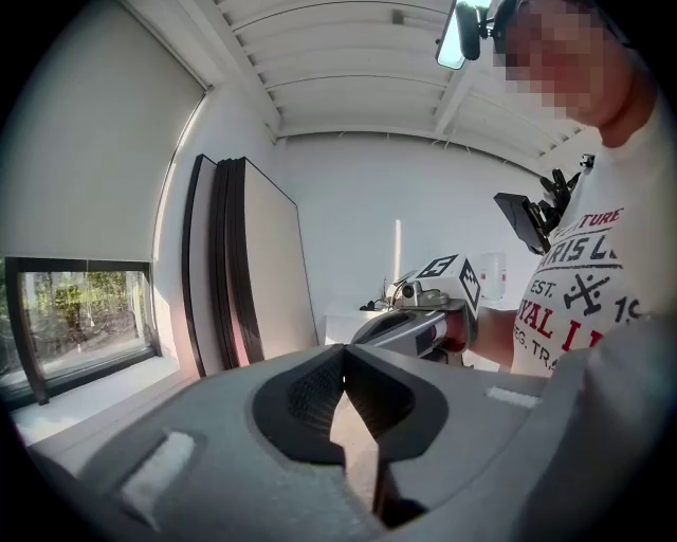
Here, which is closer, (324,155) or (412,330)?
(412,330)

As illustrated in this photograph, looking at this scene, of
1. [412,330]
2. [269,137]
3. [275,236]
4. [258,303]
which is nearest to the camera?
[412,330]

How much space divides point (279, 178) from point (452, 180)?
1878mm

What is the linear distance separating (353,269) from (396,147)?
1.431 metres

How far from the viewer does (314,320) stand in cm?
148.3

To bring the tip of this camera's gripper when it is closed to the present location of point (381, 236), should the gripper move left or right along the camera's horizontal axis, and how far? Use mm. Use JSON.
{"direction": "right", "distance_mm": 389}

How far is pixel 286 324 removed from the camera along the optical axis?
103.2 cm

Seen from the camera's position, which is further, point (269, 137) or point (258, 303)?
point (269, 137)

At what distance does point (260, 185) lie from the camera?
0.910 m

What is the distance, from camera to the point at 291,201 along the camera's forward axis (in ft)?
4.580

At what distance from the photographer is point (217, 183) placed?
766 mm

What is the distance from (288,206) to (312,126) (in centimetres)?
103.1

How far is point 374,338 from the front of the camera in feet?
0.436

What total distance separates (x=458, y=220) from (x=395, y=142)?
1107 mm

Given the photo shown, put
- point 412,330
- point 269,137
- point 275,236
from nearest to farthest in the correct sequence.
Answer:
point 412,330 < point 275,236 < point 269,137

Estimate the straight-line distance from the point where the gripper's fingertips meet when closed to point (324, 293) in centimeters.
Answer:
139.4

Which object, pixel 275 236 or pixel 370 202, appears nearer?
pixel 275 236

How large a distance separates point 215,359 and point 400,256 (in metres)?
1.624

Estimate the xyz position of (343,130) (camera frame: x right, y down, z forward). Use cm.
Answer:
(4.7, -149.5, 139.6)

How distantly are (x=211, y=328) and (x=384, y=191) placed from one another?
177.6 cm

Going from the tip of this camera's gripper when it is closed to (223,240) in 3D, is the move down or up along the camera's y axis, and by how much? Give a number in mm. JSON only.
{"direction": "up", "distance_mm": 211}

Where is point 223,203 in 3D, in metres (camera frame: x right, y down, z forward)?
(-0.658, -0.378, 0.760)

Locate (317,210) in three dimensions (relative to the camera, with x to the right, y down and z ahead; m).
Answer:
(-0.203, -0.578, 1.484)

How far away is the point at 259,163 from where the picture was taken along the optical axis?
49.06 inches

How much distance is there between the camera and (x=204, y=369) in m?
0.649

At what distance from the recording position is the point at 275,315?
0.935 m

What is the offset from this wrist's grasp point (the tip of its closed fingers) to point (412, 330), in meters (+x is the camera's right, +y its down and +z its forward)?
(0.056, 0.000, 0.018)
